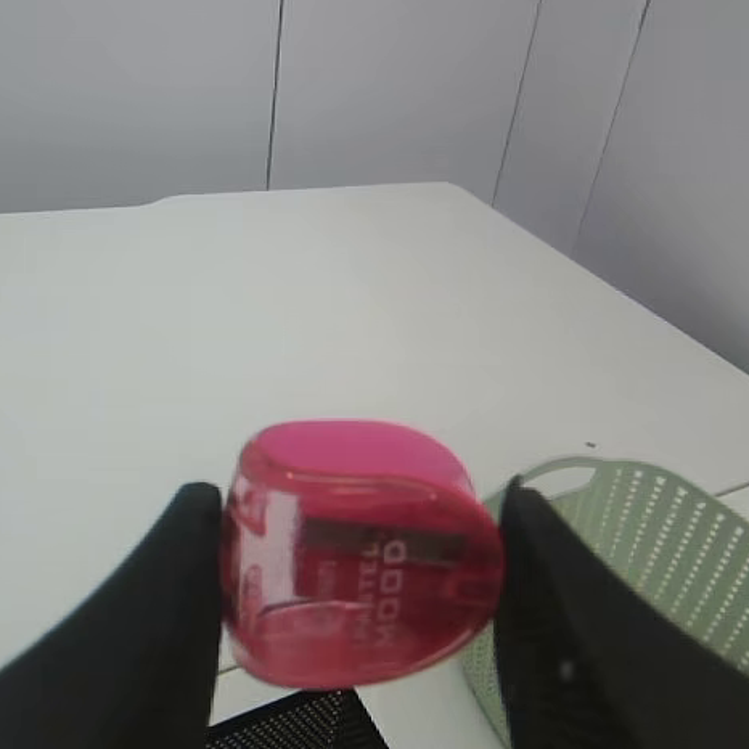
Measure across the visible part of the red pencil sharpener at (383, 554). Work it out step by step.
True size ≈ 3.6 cm
Edges: (222, 554), (502, 554)
Size in the image = 502 − 222 = 280 px
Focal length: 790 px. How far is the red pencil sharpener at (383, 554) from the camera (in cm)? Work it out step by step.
Distance from the camera = focal length × true size ÷ size in the image = 790 × 3.6 ÷ 280 = 10.2 cm
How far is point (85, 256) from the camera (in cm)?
74.2
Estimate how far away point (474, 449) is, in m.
0.572
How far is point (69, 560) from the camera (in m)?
0.437
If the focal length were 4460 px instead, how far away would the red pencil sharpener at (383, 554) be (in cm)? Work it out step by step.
Distance from the camera = focal length × true size ÷ size in the image = 4460 × 3.6 ÷ 280 = 57.3 cm
